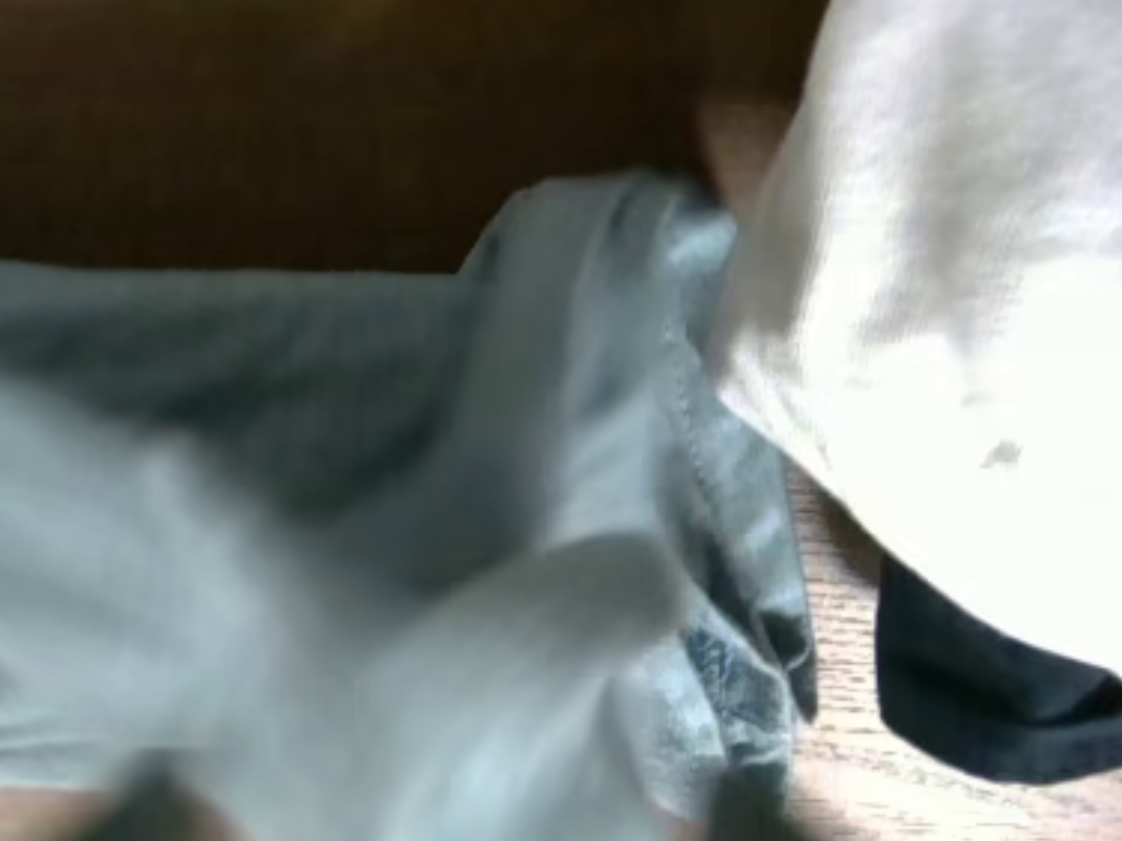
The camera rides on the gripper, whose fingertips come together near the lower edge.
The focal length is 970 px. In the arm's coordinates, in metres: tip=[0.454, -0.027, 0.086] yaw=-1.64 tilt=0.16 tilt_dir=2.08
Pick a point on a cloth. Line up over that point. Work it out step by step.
Cloth: at (1063, 347)
Going straight down, the gripper lands at: (506, 439)
Offset right in the picture ≈ 0.054 m
Offset up in the picture ≈ 0.042 m
Picture right, in the arm's axes = (cos(yaw), sin(yaw)) = (cos(-1.64), sin(-1.64)) = (-0.069, -0.998)
Picture up, in the arm's axes = (-sin(yaw), cos(yaw)) = (0.998, -0.069)
Move = offset right × picture right + offset up × picture up = 0.054 × (-0.069, -0.998) + 0.042 × (0.998, -0.069) = (0.038, -0.057) m
Target = tip + move = (0.454, -0.027) + (0.038, -0.057) = (0.492, -0.084) m
Length of the move = √(0.038² + (-0.057)²) = 0.069 m
Lined up before moving (within 0.02 m)? 0.069 ≥ 0.02, so no
